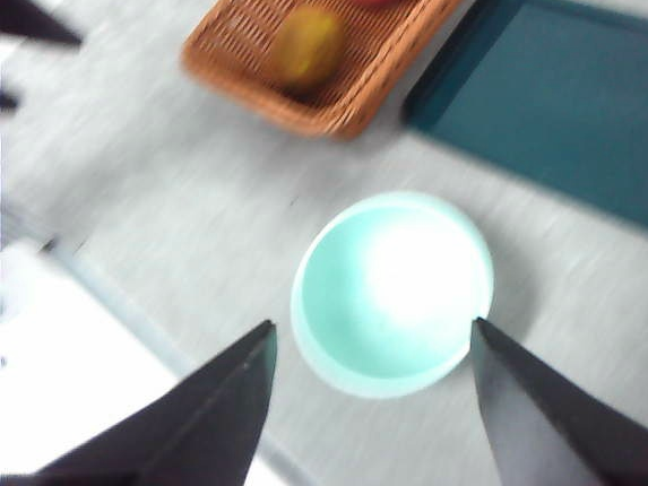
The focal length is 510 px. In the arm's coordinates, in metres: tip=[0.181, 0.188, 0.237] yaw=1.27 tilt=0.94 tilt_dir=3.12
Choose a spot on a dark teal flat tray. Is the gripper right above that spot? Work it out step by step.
Dark teal flat tray: pixel (589, 103)
Where the gripper would land: (499, 437)
Error right in the image ≈ 0.092 m
Error up in the image ≈ 0.218 m
Image right, in the arm's axes = (cos(yaw), sin(yaw)) = (cos(1.27), sin(1.27)) = (0.296, 0.955)
Image up, in the arm's axes = (-sin(yaw), cos(yaw)) = (-0.955, 0.296)
Move = error right * image right + error up * image up = 0.092 * (0.296, 0.955) + 0.218 * (-0.955, 0.296) = (-0.181, 0.152) m
New position = tip + move = (0.181, 0.188) + (-0.181, 0.152) = (0.000, 0.340) m
Distance to move = sqrt((-0.181)^2 + 0.152^2) = 0.236 m
Lined up (within 0.02 m)? 0.236 >= 0.02, so no
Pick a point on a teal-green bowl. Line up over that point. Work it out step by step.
Teal-green bowl: pixel (392, 293)
Where the gripper would land: (499, 437)
Error right in the image ≈ -0.062 m
Error up in the image ≈ 0.094 m
Image right, in the arm's axes = (cos(yaw), sin(yaw)) = (cos(1.27), sin(1.27)) = (0.296, 0.955)
Image up, in the arm's axes = (-sin(yaw), cos(yaw)) = (-0.955, 0.296)
Move = error right * image right + error up * image up = -0.062 * (0.296, 0.955) + 0.094 * (-0.955, 0.296) = (-0.108, -0.031) m
New position = tip + move = (0.181, 0.188) + (-0.108, -0.031) = (0.073, 0.157) m
Distance to move = sqrt((-0.108)^2 + (-0.031)^2) = 0.112 m
Lined up before moving (within 0.02 m)? 0.112 >= 0.02, so no
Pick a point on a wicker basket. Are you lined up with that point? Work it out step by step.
Wicker basket: pixel (340, 38)
Where the gripper would land: (499, 437)
Error right in the image ≈ -0.088 m
Error up in the image ≈ 0.308 m
Image right, in the arm's axes = (cos(yaw), sin(yaw)) = (cos(1.27), sin(1.27)) = (0.296, 0.955)
Image up, in the arm's axes = (-sin(yaw), cos(yaw)) = (-0.955, 0.296)
Move = error right * image right + error up * image up = -0.088 * (0.296, 0.955) + 0.308 * (-0.955, 0.296) = (-0.320, 0.007) m
New position = tip + move = (0.181, 0.188) + (-0.320, 0.007) = (-0.139, 0.195) m
Distance to move = sqrt((-0.320)^2 + 0.007^2) = 0.320 m
Lined up (within 0.02 m)? 0.320 >= 0.02, so no
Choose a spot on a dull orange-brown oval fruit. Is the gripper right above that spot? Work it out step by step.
Dull orange-brown oval fruit: pixel (307, 46)
Where the gripper would land: (499, 437)
Error right in the image ≈ -0.111 m
Error up in the image ≈ 0.289 m
Image right, in the arm's axes = (cos(yaw), sin(yaw)) = (cos(1.27), sin(1.27)) = (0.296, 0.955)
Image up, in the arm's axes = (-sin(yaw), cos(yaw)) = (-0.955, 0.296)
Move = error right * image right + error up * image up = -0.111 * (0.296, 0.955) + 0.289 * (-0.955, 0.296) = (-0.309, -0.020) m
New position = tip + move = (0.181, 0.188) + (-0.309, -0.020) = (-0.128, 0.168) m
Distance to move = sqrt((-0.309)^2 + (-0.020)^2) = 0.310 m
Lined up (within 0.02 m)? 0.310 >= 0.02, so no
